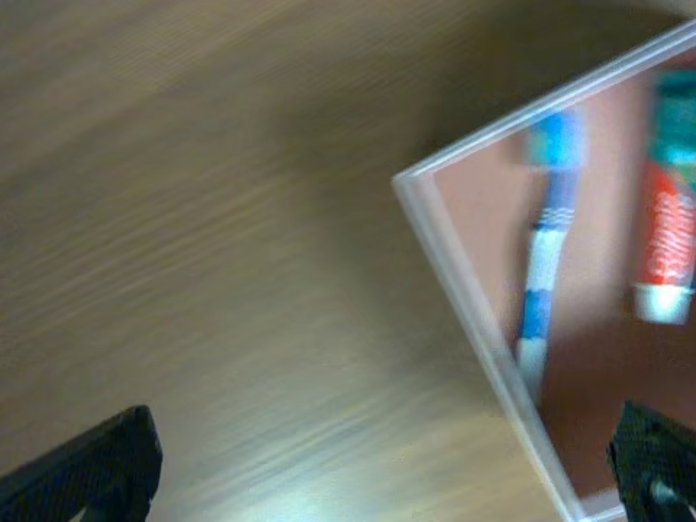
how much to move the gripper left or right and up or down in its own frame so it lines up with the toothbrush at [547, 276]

Shift 0.100 m right and 0.066 m down.

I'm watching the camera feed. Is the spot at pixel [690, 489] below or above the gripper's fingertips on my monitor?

In the image, the spot at pixel [690, 489] is below the gripper's fingertips.

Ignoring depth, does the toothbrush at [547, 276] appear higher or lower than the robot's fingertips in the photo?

The toothbrush at [547, 276] is higher in the photo.

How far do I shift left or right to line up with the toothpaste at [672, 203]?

0.160 m right or so.

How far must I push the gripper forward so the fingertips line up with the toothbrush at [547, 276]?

That'd be 0.192 m.

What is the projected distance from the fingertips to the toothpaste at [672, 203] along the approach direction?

0.181 m along the approach axis.

